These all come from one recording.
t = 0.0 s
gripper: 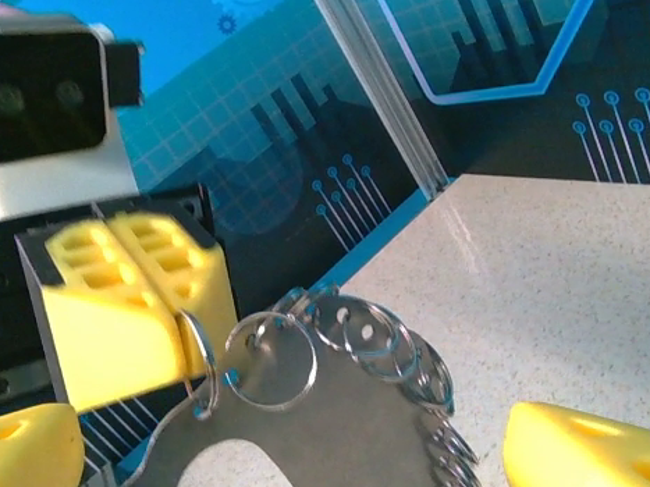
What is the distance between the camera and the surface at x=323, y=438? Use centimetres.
It's about 13.8 cm away.
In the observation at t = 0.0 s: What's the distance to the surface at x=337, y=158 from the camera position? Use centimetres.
94.4 cm from the camera.
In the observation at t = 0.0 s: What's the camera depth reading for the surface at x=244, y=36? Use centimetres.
Approximately 83.1 cm.
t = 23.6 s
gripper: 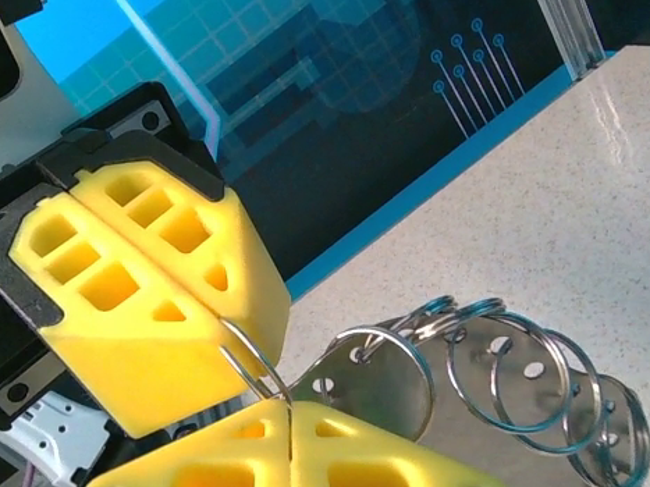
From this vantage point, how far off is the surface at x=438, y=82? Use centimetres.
Roughly 80.2 cm from the viewpoint.
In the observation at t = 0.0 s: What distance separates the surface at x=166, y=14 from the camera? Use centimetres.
I'd say 76.9 cm.
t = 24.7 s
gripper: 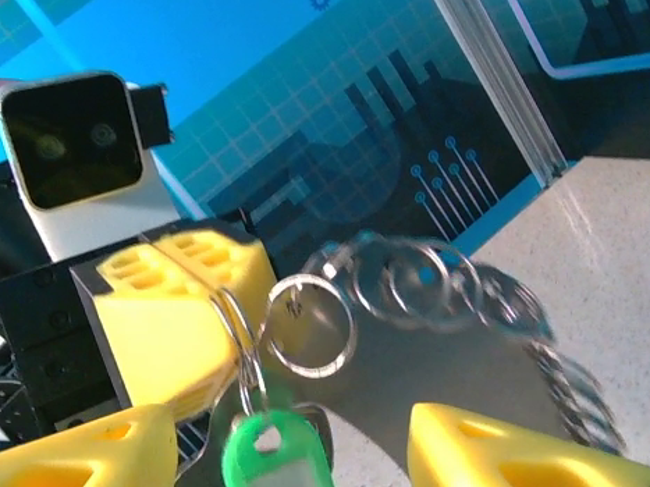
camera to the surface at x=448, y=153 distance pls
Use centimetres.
Approximately 88.5 cm.
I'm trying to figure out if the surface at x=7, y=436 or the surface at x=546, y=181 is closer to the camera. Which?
The surface at x=7, y=436.
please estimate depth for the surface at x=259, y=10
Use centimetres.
Somewhere near 74.7 cm.
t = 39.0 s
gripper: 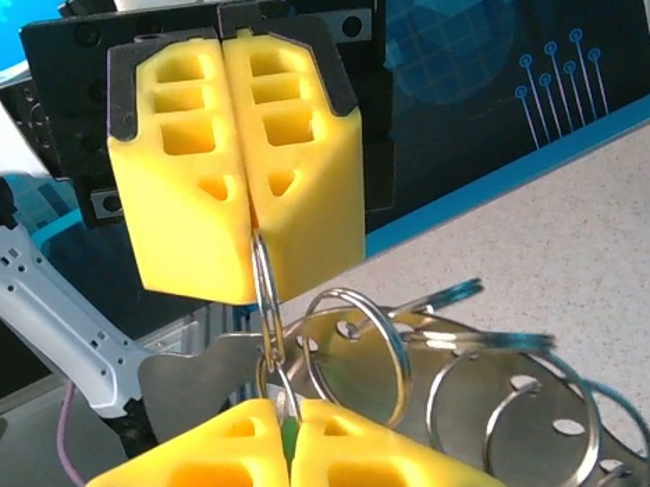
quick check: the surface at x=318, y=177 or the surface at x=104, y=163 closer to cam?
The surface at x=318, y=177, by the look of it.
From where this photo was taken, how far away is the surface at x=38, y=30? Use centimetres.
It's about 13.1 cm away.
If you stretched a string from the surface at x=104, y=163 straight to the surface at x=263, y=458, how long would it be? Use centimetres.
Around 11.4 cm.
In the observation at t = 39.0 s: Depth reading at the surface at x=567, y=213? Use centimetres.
The depth is 68.6 cm.
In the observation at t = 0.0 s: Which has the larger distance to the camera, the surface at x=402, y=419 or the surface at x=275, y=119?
The surface at x=275, y=119 lies farther out.
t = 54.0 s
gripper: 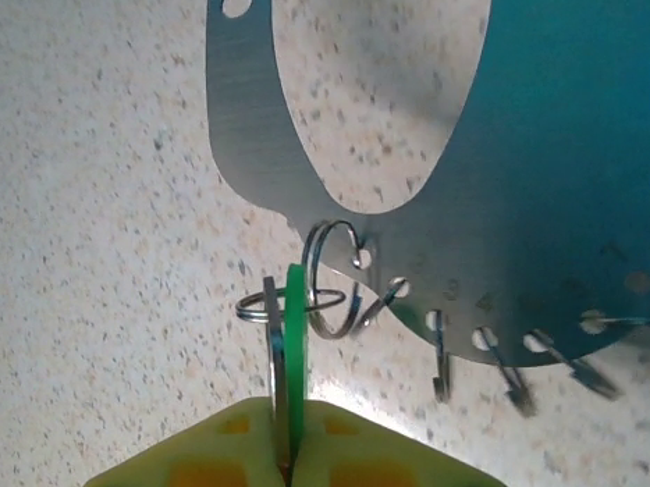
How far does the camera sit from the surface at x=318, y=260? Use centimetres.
I'd say 16.8 cm.
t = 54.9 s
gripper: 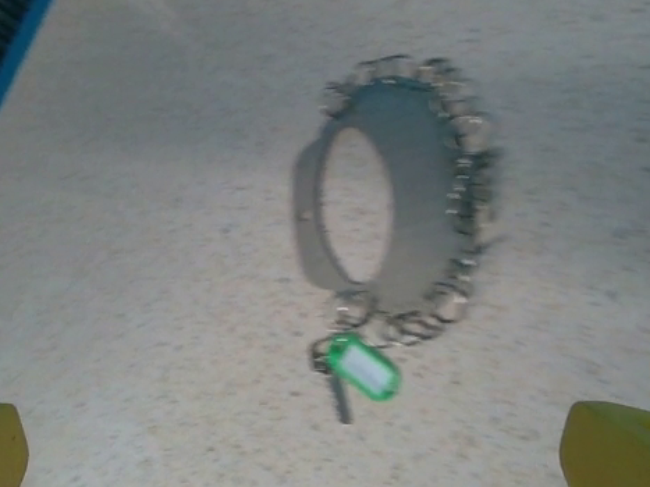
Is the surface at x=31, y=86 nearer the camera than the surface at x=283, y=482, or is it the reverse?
Should be the surface at x=283, y=482.
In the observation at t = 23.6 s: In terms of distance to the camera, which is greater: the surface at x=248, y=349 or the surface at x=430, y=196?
The surface at x=430, y=196 is deeper.
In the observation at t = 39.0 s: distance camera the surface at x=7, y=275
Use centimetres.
Looks like 43.4 cm.
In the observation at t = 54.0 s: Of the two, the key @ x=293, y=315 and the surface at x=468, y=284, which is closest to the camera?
Should be the key @ x=293, y=315.
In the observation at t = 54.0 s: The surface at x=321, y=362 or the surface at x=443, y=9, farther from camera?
Looks like the surface at x=321, y=362.
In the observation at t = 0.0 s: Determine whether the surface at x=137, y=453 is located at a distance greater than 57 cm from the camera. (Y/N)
Y
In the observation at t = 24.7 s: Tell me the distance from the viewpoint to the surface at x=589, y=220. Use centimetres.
It's about 73.5 cm away.
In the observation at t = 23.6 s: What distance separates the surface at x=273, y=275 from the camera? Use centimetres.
Maybe 12.0 cm.
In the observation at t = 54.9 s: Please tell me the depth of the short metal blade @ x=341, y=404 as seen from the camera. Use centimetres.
The short metal blade @ x=341, y=404 sits about 31.8 cm away.
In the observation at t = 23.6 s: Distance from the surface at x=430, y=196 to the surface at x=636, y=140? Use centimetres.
The distance is about 25.2 cm.
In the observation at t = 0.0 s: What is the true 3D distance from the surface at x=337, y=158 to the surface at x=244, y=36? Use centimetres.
My estimate is 25.5 cm.
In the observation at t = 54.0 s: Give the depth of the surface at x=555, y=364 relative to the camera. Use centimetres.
Roughly 12.6 cm.
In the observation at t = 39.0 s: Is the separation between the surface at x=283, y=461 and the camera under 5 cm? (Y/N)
N
